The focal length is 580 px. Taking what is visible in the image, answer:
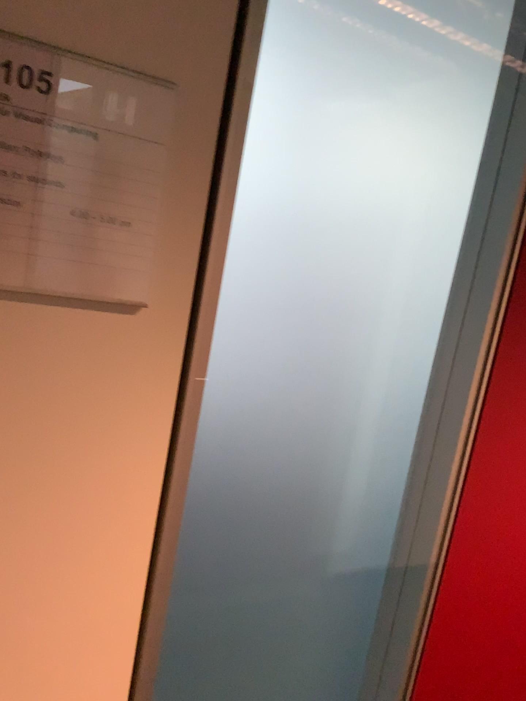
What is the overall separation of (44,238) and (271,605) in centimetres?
66

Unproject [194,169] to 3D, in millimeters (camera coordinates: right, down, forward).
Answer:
(-68, -175, 590)

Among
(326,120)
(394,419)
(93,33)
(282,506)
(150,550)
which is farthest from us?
(394,419)

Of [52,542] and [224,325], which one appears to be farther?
[224,325]

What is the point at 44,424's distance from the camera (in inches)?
22.6

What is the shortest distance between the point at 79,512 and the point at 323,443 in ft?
1.28

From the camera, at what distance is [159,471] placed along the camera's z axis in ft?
2.13

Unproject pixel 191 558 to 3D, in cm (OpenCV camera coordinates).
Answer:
(-10, 30, 81)

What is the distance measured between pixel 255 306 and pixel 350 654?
2.15 ft

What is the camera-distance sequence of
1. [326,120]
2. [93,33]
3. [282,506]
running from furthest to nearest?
1. [282,506]
2. [326,120]
3. [93,33]

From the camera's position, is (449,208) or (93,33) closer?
(93,33)

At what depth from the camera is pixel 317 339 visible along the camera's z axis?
32.8 inches

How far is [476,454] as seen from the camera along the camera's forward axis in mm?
907

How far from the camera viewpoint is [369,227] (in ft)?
2.74

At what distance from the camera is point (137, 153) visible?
1.83 ft

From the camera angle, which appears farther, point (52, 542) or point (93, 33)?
point (52, 542)

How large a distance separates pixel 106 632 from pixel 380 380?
517mm

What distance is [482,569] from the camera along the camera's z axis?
0.98m

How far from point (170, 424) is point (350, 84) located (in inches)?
19.6

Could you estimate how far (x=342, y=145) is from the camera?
2.57ft

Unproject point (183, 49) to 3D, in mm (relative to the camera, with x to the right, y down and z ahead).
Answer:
(-75, -282, 560)

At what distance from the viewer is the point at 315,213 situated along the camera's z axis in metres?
0.79

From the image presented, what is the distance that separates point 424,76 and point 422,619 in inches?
32.3
